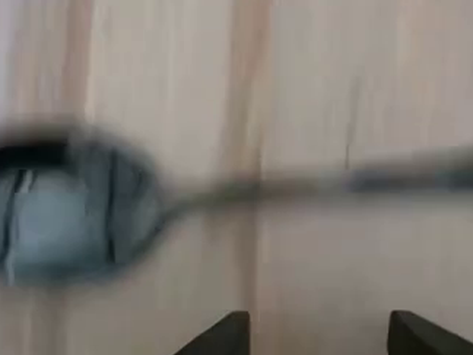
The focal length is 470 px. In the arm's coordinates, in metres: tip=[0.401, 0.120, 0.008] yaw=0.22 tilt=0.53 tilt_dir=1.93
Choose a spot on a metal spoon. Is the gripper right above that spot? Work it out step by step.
Metal spoon: at (241, 187)
Spot straight below the gripper: (319, 327)
Gap right in the image ≈ -0.018 m
Gap up in the image ≈ 0.034 m
Image right, in the arm's axes = (cos(yaw), sin(yaw)) = (cos(0.22), sin(0.22)) = (0.976, 0.218)
Image up, in the arm's axes = (-sin(yaw), cos(yaw)) = (-0.218, 0.976)
Move = gap right * image right + gap up * image up = -0.018 * (0.976, 0.218) + 0.034 * (-0.218, 0.976) = (-0.025, 0.029) m
Target = tip + move = (0.401, 0.120) + (-0.025, 0.029) = (0.376, 0.149) m
Length of the move = sqrt((-0.025)^2 + 0.029^2) = 0.038 m
Lined up (within 0.02 m)? 0.038 >= 0.02, so no
